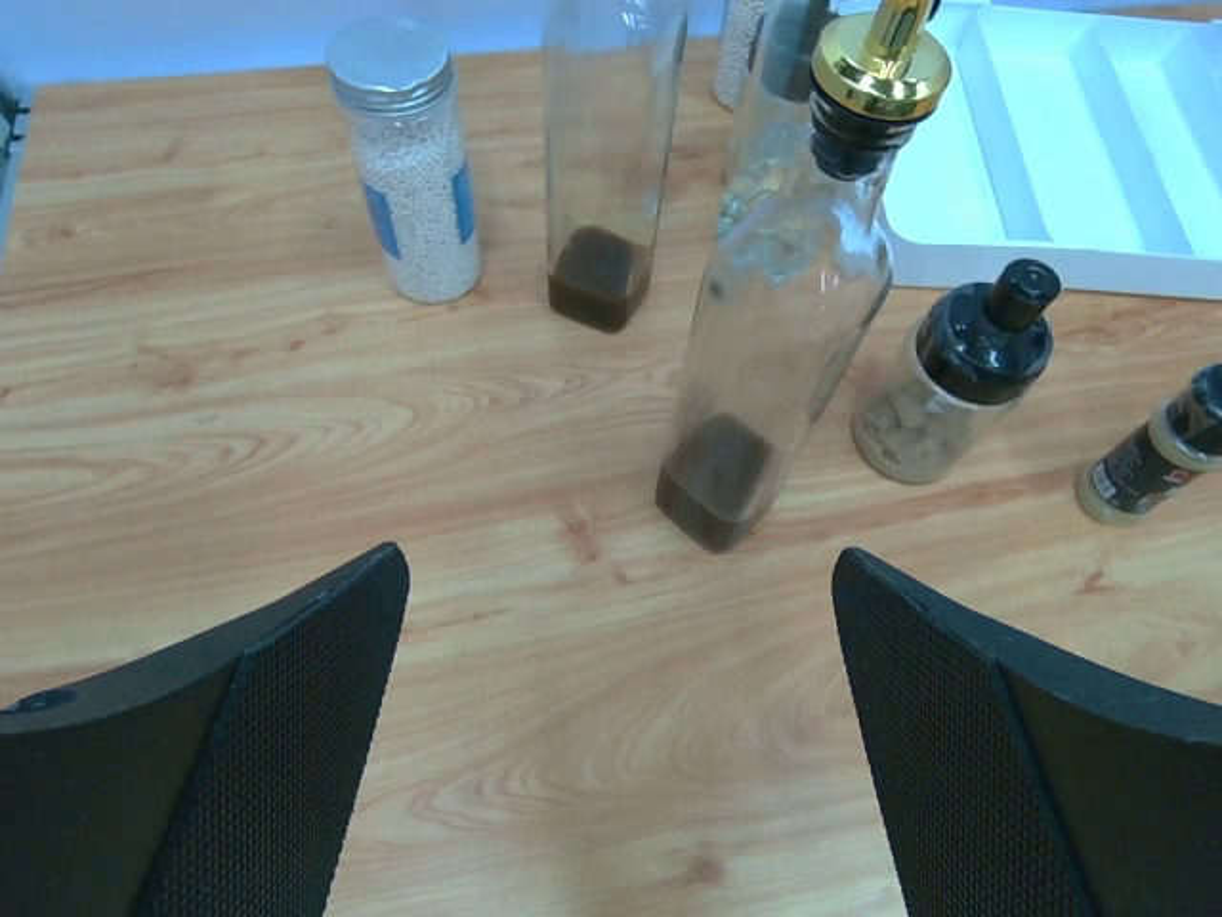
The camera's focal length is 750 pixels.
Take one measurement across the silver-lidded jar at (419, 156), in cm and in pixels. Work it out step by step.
True span ~ 5.5 cm
Edges: (360, 171), (464, 145)
Span in pixels = sqrt((464 - 360)**2 + (171 - 145)**2) = 107 px
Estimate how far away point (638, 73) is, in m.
0.321
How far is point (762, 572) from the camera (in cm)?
39.9
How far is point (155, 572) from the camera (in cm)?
37.7
